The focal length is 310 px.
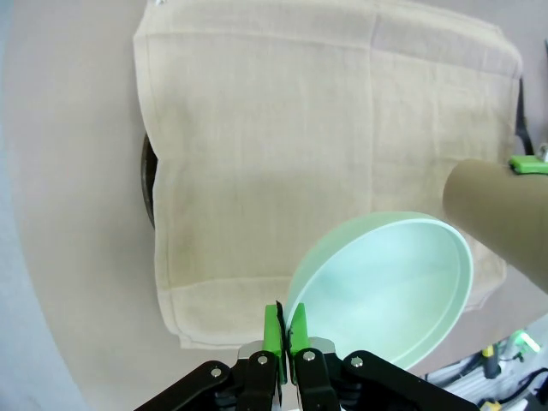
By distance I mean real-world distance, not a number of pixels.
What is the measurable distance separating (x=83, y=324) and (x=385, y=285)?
283 mm

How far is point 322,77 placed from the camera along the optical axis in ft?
0.84

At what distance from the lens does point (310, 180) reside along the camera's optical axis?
0.28m

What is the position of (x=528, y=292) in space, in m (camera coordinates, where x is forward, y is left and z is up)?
(0.444, -0.511, -0.159)

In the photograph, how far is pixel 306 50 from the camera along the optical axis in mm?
247

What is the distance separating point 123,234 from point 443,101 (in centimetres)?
35.7

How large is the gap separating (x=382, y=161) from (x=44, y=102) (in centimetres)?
31.7

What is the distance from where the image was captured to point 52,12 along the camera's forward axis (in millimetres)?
184

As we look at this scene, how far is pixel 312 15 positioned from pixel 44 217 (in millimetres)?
304

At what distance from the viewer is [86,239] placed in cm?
24.5

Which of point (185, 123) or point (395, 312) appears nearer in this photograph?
point (395, 312)

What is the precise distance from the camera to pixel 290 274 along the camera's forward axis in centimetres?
30.0

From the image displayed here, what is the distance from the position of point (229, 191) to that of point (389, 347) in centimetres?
17.7

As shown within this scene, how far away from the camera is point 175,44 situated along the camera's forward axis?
0.22 meters

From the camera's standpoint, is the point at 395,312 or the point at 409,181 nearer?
the point at 395,312

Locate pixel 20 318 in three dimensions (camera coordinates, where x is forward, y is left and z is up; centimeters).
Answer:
(24.2, 26.7, -11.4)

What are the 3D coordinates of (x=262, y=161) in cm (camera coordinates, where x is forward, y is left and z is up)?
(26.4, 0.6, 4.3)

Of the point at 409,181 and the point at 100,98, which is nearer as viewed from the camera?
the point at 100,98

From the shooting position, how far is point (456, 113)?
0.30m

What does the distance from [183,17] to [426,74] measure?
250 millimetres

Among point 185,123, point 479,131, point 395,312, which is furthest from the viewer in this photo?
point 479,131

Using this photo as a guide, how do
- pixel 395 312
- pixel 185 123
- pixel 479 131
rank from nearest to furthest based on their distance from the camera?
1. pixel 395 312
2. pixel 185 123
3. pixel 479 131

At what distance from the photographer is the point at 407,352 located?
18.0 centimetres
